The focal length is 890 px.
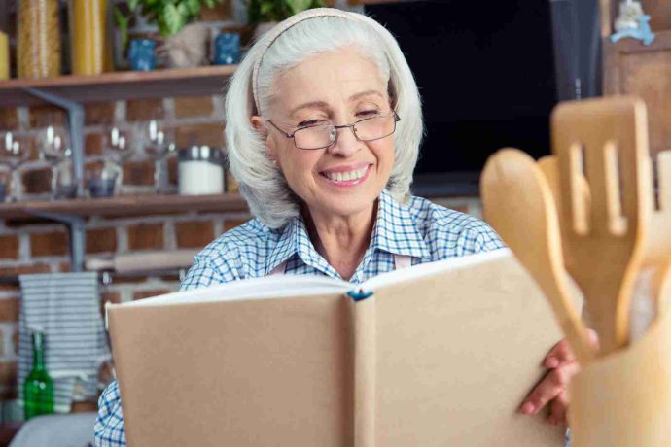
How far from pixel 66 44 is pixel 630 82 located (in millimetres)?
1642

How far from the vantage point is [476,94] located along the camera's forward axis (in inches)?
94.4

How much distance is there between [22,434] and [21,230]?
0.98 metres

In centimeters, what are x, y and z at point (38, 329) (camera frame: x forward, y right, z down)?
(259, -86, 31)

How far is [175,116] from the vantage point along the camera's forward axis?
268cm

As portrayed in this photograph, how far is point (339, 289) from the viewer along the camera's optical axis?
77 cm

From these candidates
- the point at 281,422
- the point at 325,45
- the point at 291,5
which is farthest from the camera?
the point at 291,5

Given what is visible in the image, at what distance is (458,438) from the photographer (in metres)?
0.95

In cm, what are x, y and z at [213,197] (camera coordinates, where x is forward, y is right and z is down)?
(240, -33, -7)

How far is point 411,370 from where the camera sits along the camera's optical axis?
846 mm

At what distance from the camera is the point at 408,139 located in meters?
1.59

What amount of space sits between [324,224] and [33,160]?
5.20ft

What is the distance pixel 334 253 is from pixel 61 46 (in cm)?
156

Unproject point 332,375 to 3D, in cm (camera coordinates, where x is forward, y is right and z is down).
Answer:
(81, 0, 14)

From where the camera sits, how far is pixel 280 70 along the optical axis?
1.45 metres

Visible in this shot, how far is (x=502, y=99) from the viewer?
2.38 m

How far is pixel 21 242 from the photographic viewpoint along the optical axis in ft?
9.11

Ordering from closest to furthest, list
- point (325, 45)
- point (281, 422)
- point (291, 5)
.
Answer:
point (281, 422), point (325, 45), point (291, 5)

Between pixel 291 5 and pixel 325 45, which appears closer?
pixel 325 45

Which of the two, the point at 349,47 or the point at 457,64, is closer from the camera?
the point at 349,47

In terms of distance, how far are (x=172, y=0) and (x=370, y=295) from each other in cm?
189

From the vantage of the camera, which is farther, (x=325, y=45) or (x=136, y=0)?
(x=136, y=0)

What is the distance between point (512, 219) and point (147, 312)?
0.47 metres
